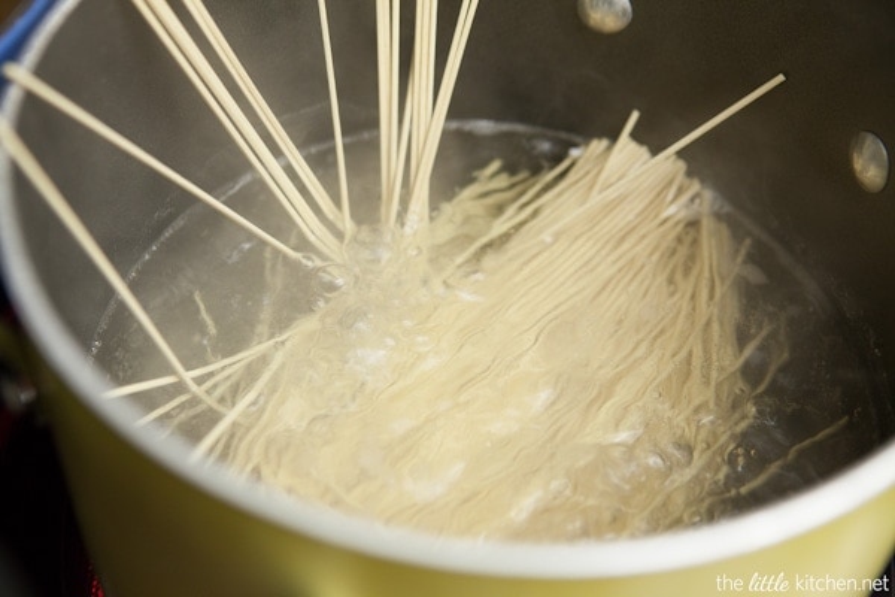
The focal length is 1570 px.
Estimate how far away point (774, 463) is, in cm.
44.1
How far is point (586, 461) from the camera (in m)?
0.425
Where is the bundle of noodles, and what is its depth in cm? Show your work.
Position in the image: (518, 363)
Edges: (200, 448), (737, 300)
Apparent size = sqrt((737 - 200)^2 + (448 - 300)^2) = 557 px
Real size: about 15.8 cm
Distance = focal length * real size / apparent size = 1570 * 15.8 / 557 = 44.5 cm
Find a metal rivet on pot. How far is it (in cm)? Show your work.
Position in the image: (870, 161)
Edges: (864, 132), (876, 191)
Apparent size = sqrt((876 - 864)^2 + (191 - 132)^2) = 60 px
Real size: about 1.8 cm
Distance = focal length * real size / apparent size = 1570 * 1.8 / 60 = 47.1 cm
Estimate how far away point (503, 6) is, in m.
0.497
